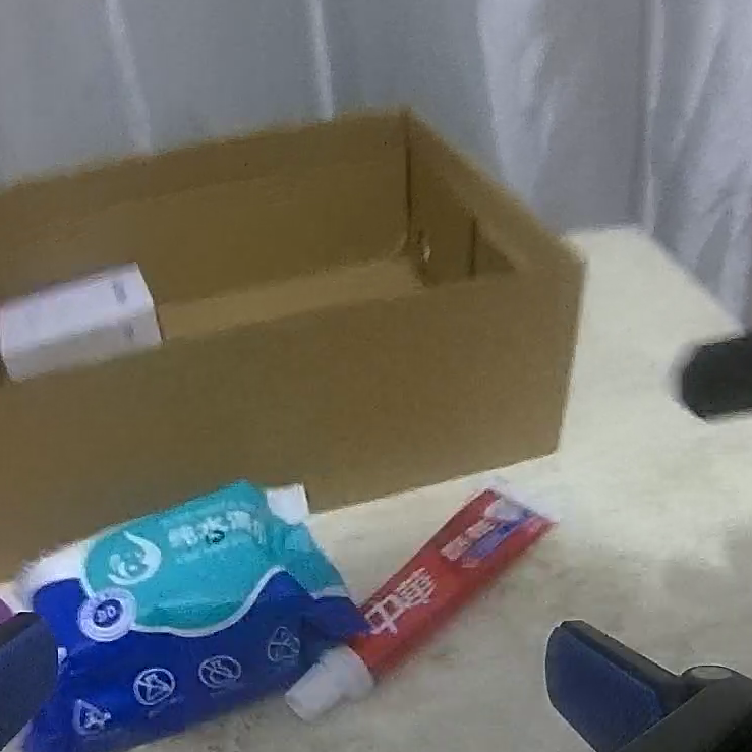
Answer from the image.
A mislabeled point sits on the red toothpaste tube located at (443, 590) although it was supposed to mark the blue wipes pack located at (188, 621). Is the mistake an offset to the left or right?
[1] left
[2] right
2
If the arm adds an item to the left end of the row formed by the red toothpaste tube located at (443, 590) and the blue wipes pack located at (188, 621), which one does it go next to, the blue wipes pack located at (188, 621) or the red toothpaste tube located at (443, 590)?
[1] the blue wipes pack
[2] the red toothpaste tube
1
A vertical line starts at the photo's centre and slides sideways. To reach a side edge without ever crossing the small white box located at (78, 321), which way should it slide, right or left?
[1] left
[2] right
2
